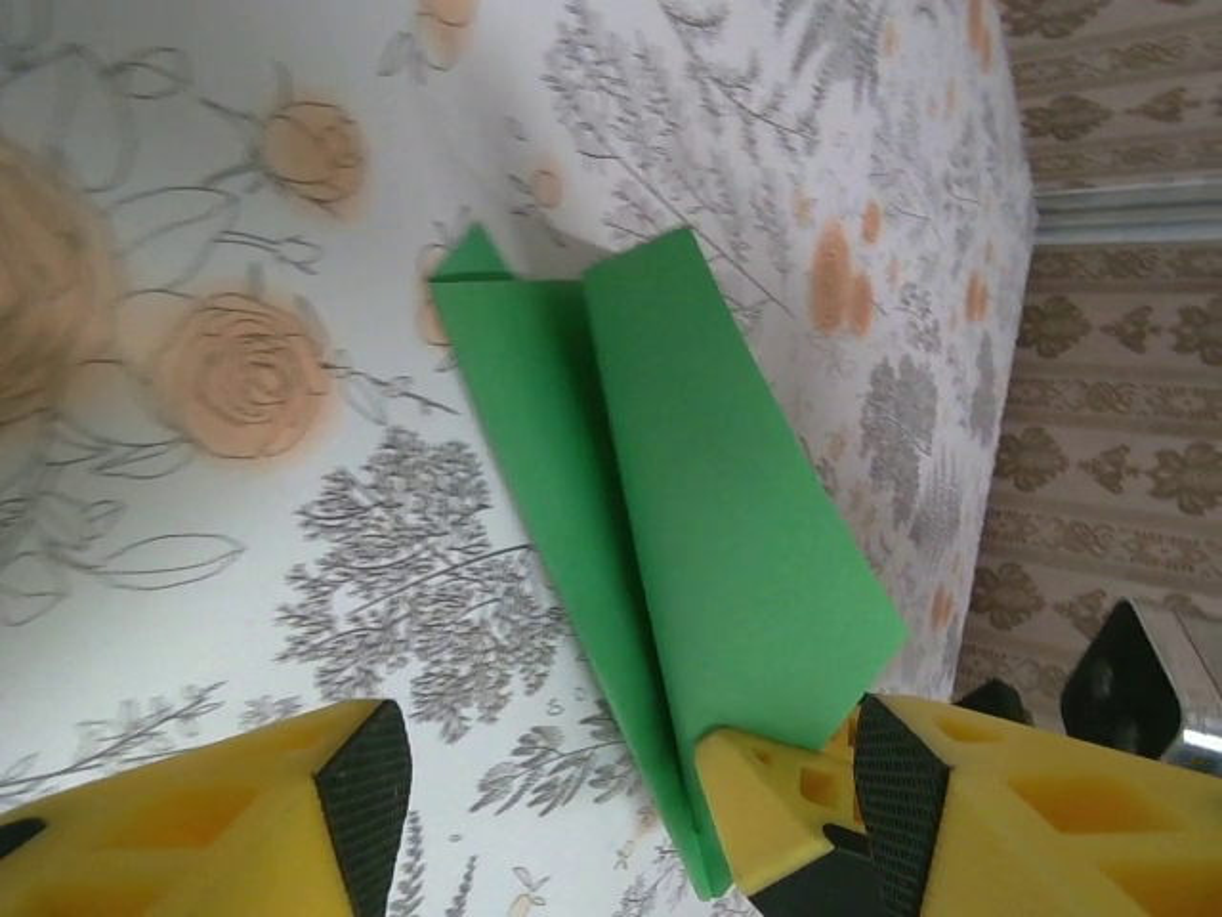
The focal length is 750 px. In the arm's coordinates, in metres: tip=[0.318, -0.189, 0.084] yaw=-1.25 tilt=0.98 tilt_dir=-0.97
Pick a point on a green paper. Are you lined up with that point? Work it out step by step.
Green paper: pixel (718, 591)
Where the gripper would land if lowered vertically: (306, 605)
Error right in the picture ≈ 0.077 m
Error up in the picture ≈ -0.015 m
Picture right, in the arm's axes = (cos(yaw), sin(yaw)) = (cos(-1.25), sin(-1.25)) = (0.315, -0.949)
Picture up, in the arm's axes = (-sin(yaw), cos(yaw)) = (0.949, 0.315)
Move = error right × picture right + error up × picture up = 0.077 × (0.315, -0.949) + (-0.015) × (0.949, 0.315) = (0.010, -0.078) m
Target = tip + move = (0.318, -0.189) + (0.010, -0.078) = (0.328, -0.267) m
Distance to move = √(0.010² + (-0.078)²) = 0.079 m
Lined up (within 0.02 m)? 0.079 ≥ 0.02, so no
